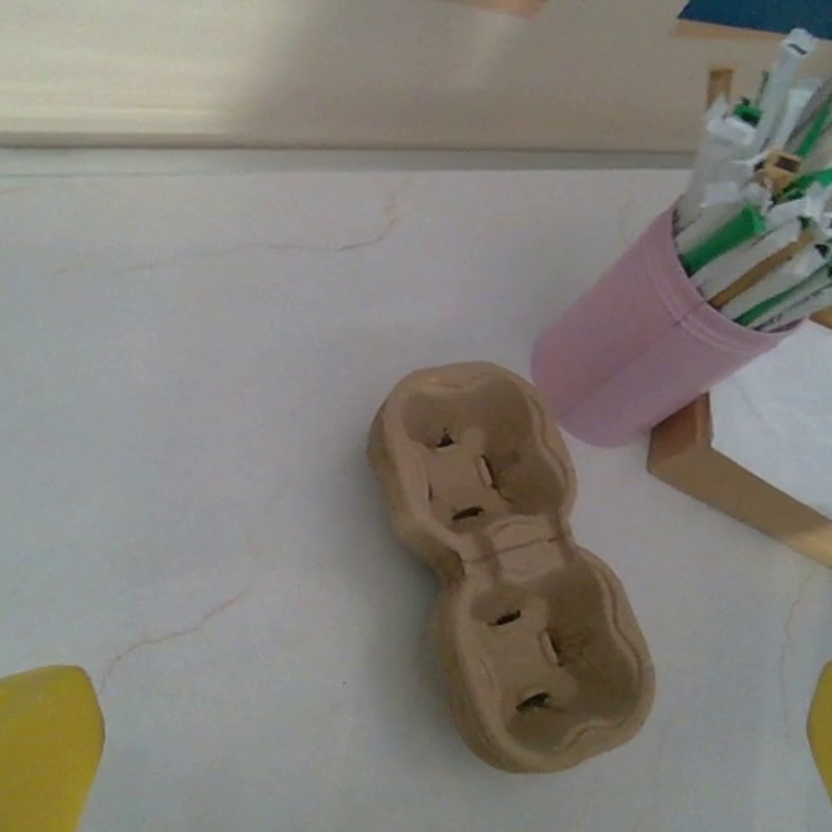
Along the horizontal axis, is the brown box @ (684, 461) to the left of the gripper? True or false?

False

keeping the gripper still, which horizontal direction in the frame should the pink cup @ (640, 345) go to line up with it?

left

Would the fingertips overshoot the level of the pink cup @ (640, 345) were the gripper moved 0.22 meters forward along its axis? True or false?

False

